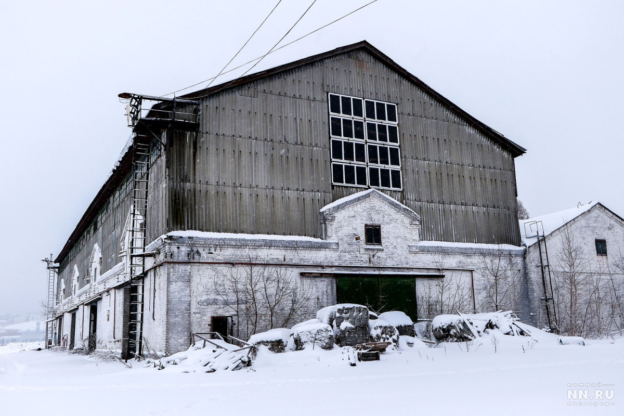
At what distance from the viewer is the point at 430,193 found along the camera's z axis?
20.9 m

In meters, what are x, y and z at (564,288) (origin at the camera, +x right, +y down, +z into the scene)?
(10.42, 3.33, 21.95)

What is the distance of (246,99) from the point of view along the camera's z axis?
18500 mm

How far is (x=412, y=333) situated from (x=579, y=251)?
10.3 m

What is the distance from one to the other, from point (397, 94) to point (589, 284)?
37.1ft

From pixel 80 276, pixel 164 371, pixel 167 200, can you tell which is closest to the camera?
pixel 164 371

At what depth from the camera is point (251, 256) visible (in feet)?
56.4

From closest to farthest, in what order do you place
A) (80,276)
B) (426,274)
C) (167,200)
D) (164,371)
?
(164,371)
(167,200)
(426,274)
(80,276)

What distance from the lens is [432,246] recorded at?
791 inches

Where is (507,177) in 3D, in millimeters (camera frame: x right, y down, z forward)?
(8325, -1294, 22656)

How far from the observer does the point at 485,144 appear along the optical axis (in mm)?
22562

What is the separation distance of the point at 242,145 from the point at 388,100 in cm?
657

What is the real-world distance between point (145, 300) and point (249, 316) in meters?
3.90

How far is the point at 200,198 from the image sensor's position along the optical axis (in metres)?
17.0

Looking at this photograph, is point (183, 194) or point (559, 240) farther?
point (559, 240)

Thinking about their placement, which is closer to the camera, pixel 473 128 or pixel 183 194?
pixel 183 194

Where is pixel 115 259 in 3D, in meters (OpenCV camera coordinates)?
(-8.87, 2.31, 24.08)

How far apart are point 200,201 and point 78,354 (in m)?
16.4

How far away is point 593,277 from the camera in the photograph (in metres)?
22.5

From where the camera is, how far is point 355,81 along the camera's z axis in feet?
67.8

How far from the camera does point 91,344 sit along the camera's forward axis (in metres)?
27.4

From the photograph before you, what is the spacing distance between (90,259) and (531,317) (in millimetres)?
23972

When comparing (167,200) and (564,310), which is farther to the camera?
(564,310)
